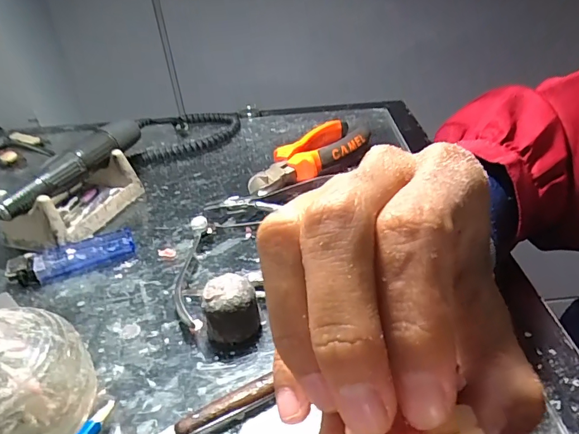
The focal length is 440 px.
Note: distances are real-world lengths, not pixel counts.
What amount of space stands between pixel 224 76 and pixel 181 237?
2.452 feet

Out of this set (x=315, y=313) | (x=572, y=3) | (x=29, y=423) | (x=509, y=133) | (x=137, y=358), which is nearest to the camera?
(x=315, y=313)

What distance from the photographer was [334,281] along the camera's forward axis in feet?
0.298

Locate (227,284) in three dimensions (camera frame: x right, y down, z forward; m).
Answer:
(-0.034, 0.037, 0.246)

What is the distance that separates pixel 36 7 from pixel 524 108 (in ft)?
2.182

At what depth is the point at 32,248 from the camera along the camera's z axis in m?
0.345

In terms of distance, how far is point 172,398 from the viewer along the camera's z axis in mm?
226

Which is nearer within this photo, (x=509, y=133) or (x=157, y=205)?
(x=509, y=133)

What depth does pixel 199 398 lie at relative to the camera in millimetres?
224

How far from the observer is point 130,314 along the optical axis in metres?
0.279

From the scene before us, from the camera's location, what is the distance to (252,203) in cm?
35.7

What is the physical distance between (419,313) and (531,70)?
1.137 meters

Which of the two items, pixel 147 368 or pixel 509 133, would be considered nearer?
pixel 147 368

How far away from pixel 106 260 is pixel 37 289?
0.046 m

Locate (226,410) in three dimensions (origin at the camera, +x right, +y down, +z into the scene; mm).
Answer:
(-29, 90, 207)

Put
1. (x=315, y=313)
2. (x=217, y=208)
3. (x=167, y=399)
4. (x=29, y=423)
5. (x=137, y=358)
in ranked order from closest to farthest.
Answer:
(x=315, y=313), (x=29, y=423), (x=167, y=399), (x=137, y=358), (x=217, y=208)

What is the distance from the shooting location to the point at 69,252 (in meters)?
0.319

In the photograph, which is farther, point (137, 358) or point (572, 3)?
point (572, 3)

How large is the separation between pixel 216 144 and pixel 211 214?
14.4 centimetres

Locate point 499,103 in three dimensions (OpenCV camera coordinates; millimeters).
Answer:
(153, -83, 316)

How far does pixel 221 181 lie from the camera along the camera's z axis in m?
0.418

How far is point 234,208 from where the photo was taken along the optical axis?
0.358 metres

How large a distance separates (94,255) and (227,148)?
204mm
